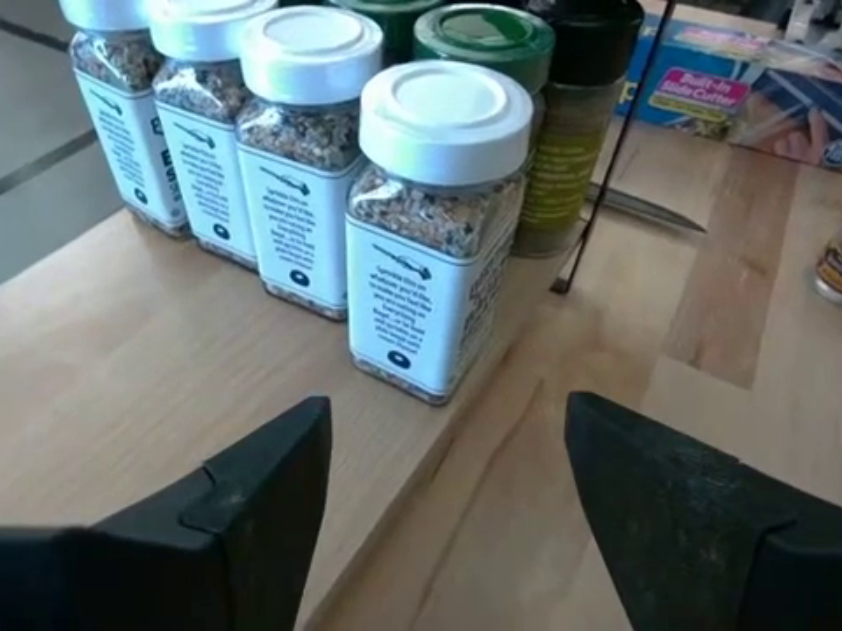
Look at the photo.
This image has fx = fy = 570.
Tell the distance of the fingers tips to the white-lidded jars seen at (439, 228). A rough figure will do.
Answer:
I estimate 6 centimetres.
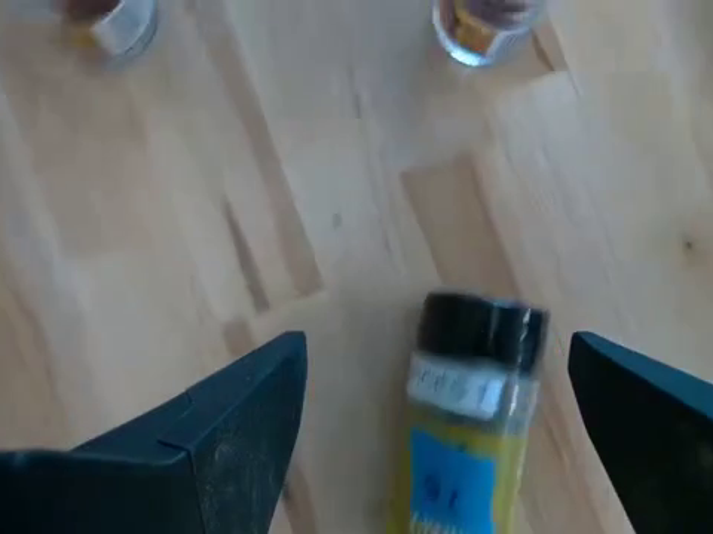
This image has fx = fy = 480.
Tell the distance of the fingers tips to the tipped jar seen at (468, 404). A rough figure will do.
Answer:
I estimate 5 centimetres.
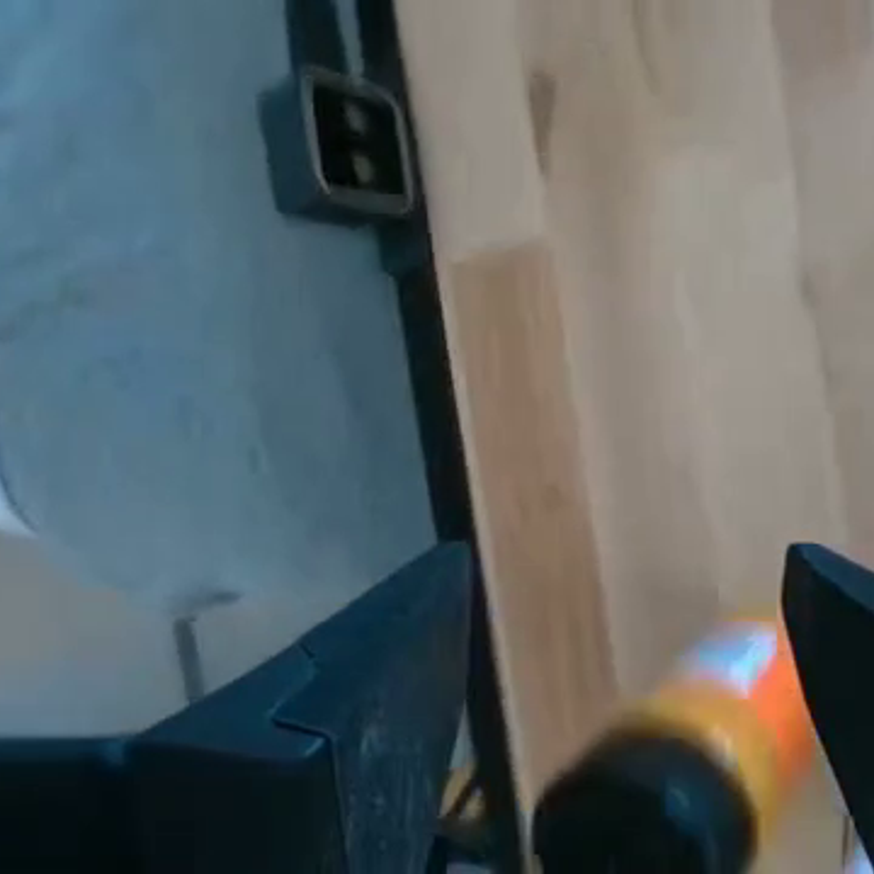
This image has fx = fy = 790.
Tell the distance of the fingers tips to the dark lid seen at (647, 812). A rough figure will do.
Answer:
I estimate 8 centimetres.
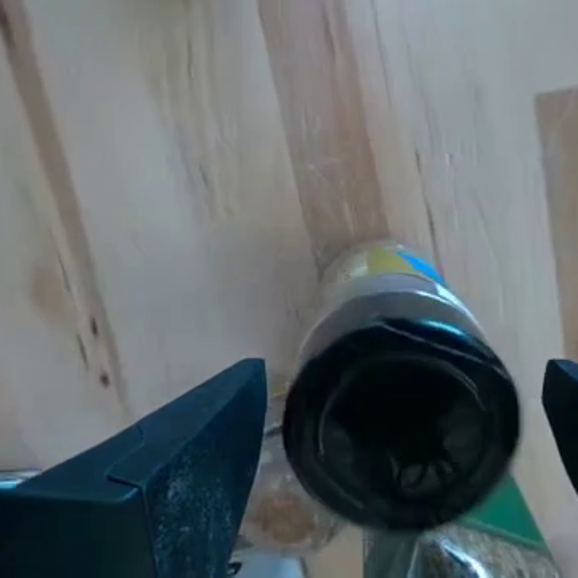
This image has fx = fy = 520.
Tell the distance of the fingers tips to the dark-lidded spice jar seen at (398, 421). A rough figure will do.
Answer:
I estimate 2 centimetres.
